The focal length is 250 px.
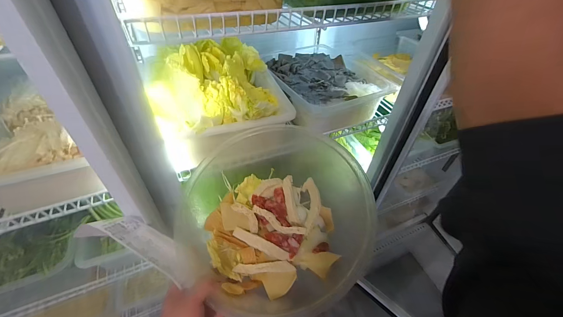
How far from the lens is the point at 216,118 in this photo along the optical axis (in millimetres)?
487

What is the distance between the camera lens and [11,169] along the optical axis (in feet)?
1.244

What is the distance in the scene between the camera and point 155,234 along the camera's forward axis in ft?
1.268

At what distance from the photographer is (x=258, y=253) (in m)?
0.406

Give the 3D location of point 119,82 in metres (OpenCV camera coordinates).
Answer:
(-0.199, -0.094, 0.308)

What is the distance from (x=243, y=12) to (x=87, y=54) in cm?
19.8

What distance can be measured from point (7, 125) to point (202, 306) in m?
0.531

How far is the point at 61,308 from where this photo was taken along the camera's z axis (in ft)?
2.412

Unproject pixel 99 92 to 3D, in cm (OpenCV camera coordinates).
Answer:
(-21.8, -8.0, 30.1)

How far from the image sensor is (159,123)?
1.466ft

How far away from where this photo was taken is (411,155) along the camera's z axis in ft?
3.292

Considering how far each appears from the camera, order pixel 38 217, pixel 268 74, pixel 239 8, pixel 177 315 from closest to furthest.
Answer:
1. pixel 177 315
2. pixel 239 8
3. pixel 38 217
4. pixel 268 74

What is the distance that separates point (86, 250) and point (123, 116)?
0.451m

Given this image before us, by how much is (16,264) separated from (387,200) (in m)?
1.447

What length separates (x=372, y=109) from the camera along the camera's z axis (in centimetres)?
66.0

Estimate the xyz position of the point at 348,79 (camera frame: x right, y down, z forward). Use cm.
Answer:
(18.6, -21.8, 69.3)

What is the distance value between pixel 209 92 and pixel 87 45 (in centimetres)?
25.2

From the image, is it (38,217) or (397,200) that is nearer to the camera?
(38,217)

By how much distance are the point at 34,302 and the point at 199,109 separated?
0.594 metres

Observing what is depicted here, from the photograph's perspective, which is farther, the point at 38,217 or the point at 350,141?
the point at 350,141

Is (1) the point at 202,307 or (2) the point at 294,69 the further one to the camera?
(2) the point at 294,69

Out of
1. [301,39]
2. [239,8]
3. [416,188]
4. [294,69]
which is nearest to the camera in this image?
[239,8]

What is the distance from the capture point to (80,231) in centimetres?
34.5
